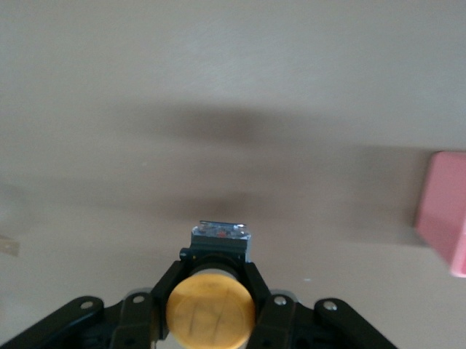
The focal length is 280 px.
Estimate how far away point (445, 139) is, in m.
0.288
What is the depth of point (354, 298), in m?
0.338
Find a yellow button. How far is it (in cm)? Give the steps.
Pixel: (209, 305)
Edge pixels: (166, 311), (254, 311)
Apparent size = 254 - 166 = 88 px
Real size ~ 3.8 cm
Depth = focal length * real size / apparent size = 280 * 3.8 / 88 = 12.1 cm
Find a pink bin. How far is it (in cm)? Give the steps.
Pixel: (440, 223)
Edge pixels: (440, 152), (440, 255)
Apparent size = 255 - 152 = 103 px
Real size ~ 10.1 cm
Depth = focal length * real size / apparent size = 280 * 10.1 / 103 = 27.5 cm
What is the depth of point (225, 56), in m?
0.265
